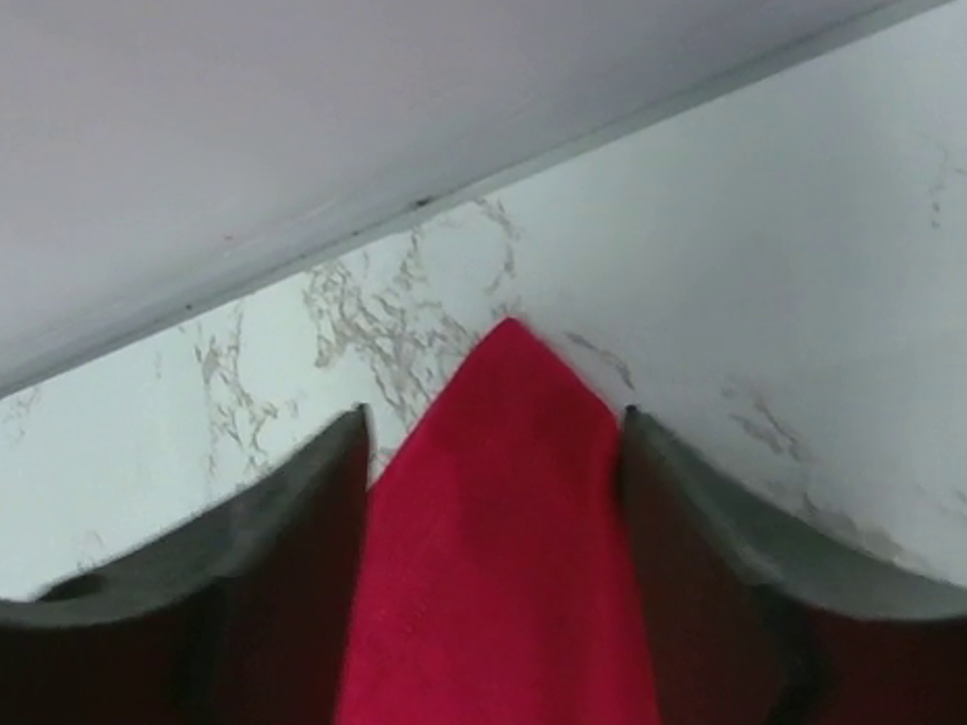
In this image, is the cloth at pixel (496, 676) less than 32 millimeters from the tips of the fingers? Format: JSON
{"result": false}
